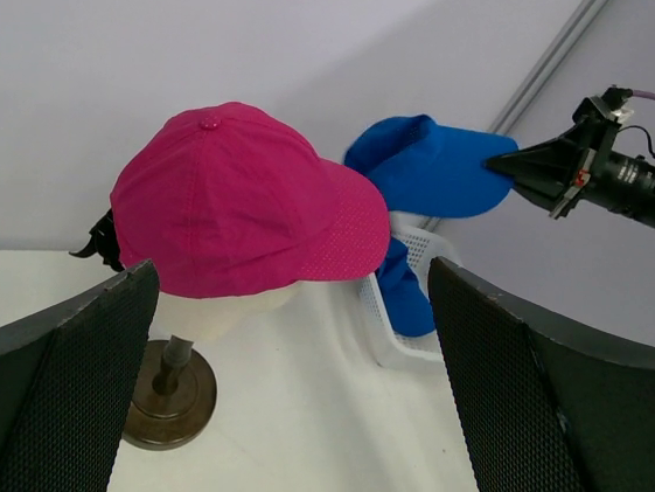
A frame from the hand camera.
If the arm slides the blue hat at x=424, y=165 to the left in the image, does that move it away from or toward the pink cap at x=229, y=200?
toward
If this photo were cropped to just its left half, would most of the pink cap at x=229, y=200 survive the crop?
yes
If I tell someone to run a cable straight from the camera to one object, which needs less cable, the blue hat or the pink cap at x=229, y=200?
the pink cap
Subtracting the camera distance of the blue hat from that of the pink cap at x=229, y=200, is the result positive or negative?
negative
